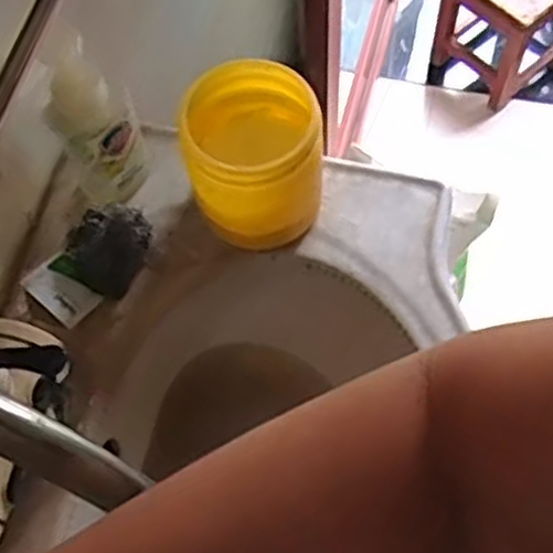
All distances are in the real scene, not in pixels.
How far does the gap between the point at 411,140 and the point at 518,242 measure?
30.4cm

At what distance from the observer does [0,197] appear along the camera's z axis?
642mm

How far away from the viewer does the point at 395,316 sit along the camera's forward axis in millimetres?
676

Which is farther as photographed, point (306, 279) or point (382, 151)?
point (382, 151)

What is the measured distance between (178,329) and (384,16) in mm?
1236

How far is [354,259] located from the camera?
2.286 feet

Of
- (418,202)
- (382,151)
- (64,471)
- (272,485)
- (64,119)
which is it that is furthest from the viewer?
(382,151)

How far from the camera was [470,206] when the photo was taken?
47.92 inches

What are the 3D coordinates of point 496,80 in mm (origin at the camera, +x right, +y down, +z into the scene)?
(455, -406, 1686)

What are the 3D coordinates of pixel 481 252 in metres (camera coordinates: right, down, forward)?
(0.425, -0.050, 1.678)

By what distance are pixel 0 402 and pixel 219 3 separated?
3.731 feet

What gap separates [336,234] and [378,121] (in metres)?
1.054

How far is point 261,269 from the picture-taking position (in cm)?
70.3

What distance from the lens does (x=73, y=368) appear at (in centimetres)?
66.2

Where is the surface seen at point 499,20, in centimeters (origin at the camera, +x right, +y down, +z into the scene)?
(42.2, -48.4, 154.4)

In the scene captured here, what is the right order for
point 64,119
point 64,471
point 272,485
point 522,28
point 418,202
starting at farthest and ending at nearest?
point 522,28
point 418,202
point 64,119
point 64,471
point 272,485

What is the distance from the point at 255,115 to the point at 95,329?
227 mm

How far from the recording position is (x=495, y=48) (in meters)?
1.779

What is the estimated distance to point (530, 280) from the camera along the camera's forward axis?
164.6cm

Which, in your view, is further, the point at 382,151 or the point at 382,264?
the point at 382,151

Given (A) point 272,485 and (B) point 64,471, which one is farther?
(B) point 64,471

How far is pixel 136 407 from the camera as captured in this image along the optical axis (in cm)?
66.6

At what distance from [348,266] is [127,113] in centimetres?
22.4
